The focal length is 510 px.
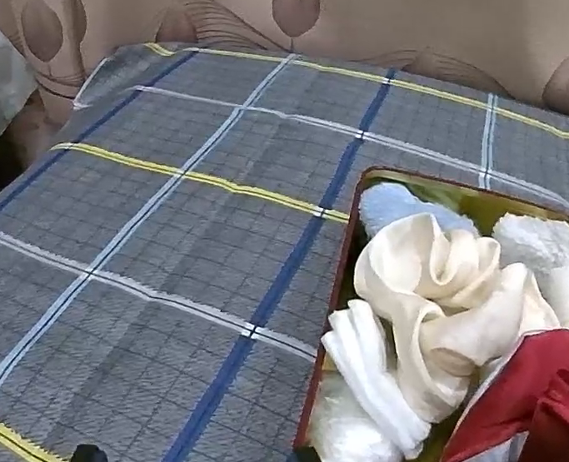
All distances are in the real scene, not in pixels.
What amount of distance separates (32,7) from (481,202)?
1.550ft

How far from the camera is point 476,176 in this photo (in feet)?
1.241

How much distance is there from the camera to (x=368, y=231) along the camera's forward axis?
257mm

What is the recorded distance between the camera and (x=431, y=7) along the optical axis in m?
0.450

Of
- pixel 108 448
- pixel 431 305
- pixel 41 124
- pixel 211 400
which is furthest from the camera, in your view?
pixel 41 124

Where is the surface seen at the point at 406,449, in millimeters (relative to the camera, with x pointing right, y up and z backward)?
(48, -79, -174)

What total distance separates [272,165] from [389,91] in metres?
0.170

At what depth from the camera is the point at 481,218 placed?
0.292m

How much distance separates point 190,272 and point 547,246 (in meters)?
0.194

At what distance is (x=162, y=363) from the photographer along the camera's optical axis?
0.781 feet

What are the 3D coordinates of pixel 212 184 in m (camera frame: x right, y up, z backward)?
(-0.049, 0.033, -0.351)

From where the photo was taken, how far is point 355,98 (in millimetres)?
455

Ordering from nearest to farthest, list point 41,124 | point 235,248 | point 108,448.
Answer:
point 108,448, point 235,248, point 41,124

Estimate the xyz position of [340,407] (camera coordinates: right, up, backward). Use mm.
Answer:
(22, -65, -184)

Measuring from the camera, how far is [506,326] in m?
0.160

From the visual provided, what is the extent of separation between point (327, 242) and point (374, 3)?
29.2 cm

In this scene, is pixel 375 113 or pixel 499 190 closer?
pixel 499 190

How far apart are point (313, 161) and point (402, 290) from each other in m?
0.207

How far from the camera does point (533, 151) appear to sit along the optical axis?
41.7 cm

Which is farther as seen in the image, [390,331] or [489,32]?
[489,32]

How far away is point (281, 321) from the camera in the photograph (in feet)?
0.867

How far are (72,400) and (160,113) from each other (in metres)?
0.276

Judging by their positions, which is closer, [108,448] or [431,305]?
[431,305]
